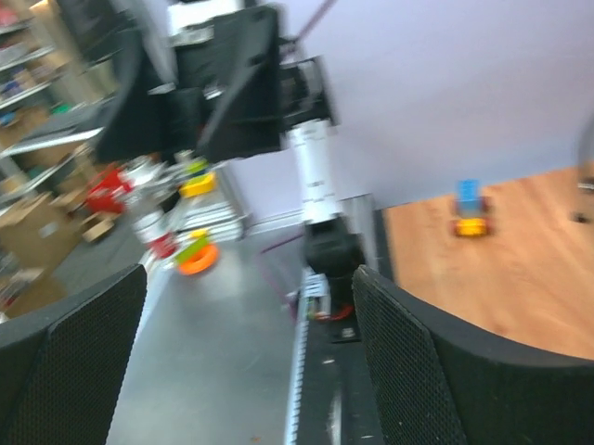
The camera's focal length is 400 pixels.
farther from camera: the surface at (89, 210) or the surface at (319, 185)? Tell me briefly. Probably the surface at (89, 210).
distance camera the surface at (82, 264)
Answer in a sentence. That's 3.117 m.
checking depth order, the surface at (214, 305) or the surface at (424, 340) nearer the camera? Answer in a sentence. The surface at (424, 340) sits closer.
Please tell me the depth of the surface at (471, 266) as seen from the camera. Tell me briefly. Approximately 0.639 m.
